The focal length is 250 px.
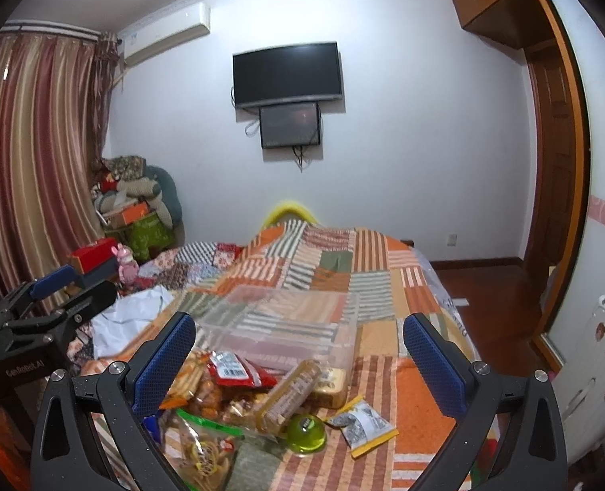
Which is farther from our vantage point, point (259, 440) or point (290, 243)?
point (290, 243)

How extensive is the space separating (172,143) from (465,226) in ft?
7.925

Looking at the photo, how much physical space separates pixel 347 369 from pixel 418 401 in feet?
0.389

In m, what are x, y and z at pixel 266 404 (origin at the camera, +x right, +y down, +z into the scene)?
(-0.038, 0.171, 0.224)

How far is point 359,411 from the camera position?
24.5cm

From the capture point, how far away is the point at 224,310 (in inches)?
17.87

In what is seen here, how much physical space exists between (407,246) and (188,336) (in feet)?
2.773

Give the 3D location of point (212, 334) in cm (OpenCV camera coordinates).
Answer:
(-15.0, 14.8, 37.3)

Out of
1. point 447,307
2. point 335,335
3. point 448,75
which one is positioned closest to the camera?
point 335,335

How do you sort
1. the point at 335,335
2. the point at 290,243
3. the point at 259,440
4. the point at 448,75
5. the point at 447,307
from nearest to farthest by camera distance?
1. the point at 259,440
2. the point at 335,335
3. the point at 447,307
4. the point at 290,243
5. the point at 448,75

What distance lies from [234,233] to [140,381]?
6.144 feet

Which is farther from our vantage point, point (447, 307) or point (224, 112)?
point (224, 112)

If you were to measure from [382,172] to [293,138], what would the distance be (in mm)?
645

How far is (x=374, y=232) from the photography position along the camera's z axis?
0.950 meters

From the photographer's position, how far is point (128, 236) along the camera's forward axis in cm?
143.1

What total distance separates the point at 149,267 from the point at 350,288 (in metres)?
1.029

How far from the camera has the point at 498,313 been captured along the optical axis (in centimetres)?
119.4

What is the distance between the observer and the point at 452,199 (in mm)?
1600

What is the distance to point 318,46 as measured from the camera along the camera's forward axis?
4.078 feet

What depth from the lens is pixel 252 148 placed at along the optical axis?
5.328ft

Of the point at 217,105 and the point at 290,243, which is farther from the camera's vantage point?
the point at 217,105

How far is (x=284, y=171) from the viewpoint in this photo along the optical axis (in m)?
1.665

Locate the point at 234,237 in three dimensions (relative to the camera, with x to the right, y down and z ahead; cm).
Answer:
(-52.9, -6.0, 188.0)
